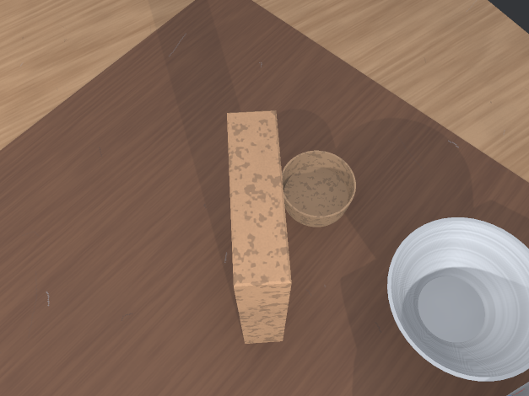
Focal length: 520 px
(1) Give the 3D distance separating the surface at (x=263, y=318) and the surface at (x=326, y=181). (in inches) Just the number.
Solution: 4.7
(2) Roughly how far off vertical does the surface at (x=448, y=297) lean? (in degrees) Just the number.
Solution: 90
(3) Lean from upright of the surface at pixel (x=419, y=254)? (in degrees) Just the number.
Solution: 35
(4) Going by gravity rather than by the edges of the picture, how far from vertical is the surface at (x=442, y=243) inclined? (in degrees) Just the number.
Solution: 35
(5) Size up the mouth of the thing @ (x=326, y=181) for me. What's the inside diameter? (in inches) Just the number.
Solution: 1.7
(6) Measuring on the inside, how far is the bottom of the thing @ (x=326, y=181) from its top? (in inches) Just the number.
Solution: 0.6
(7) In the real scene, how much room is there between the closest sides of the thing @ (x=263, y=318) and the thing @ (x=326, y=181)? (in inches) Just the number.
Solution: 0.3
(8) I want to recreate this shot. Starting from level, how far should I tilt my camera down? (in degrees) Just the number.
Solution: 64
